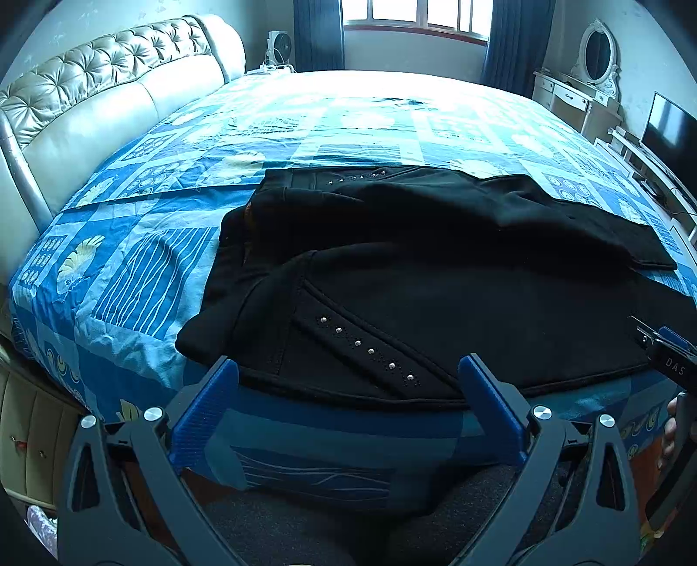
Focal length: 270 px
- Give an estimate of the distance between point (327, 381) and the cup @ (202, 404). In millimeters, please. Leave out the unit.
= not in the image
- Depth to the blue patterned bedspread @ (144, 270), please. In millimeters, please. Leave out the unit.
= 266
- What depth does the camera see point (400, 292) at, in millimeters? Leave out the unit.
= 224
